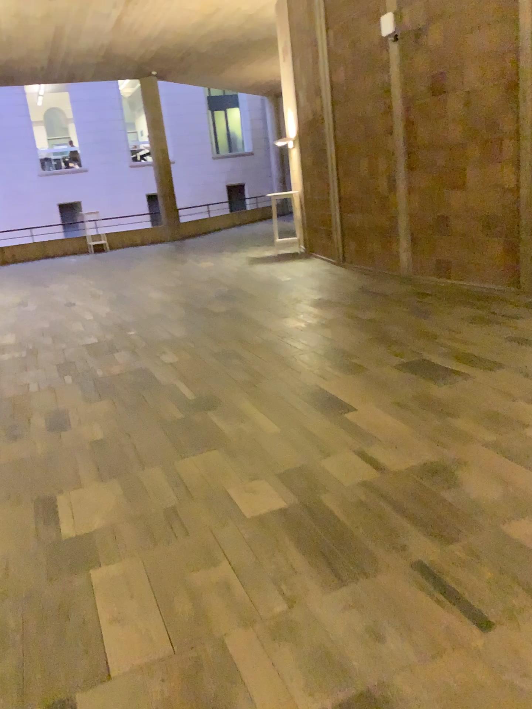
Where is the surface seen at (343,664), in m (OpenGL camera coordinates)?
(0.24, -0.95, -1.77)

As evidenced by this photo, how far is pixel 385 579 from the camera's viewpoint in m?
2.11

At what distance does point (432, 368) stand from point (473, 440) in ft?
4.00

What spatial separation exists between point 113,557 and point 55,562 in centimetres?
25

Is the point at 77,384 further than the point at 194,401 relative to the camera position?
Yes

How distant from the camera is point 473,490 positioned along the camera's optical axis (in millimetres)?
2607

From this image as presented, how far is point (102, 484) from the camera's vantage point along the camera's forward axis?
10.1ft

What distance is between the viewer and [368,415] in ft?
11.6

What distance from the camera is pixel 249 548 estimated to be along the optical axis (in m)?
2.38

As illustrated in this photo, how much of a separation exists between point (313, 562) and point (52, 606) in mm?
983

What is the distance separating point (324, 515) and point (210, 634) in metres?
0.78

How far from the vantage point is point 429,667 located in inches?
67.5

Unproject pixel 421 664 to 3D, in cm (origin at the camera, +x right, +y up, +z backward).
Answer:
(46, -93, -173)

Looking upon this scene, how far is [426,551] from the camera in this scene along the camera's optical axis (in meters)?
2.23

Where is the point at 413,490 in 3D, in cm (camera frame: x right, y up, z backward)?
(67, -65, -266)

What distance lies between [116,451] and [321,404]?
130 cm

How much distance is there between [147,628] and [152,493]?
3.14 ft

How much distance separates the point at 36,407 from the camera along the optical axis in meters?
4.36

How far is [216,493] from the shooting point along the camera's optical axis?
112 inches
